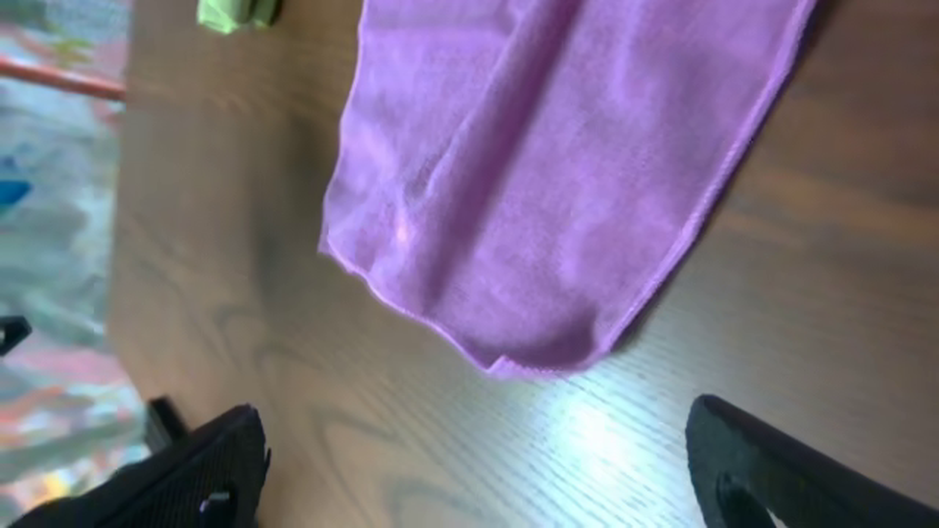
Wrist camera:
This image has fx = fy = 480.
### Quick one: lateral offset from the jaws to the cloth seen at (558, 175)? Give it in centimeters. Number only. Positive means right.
4.3

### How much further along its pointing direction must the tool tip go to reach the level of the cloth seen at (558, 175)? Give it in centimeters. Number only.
15.2

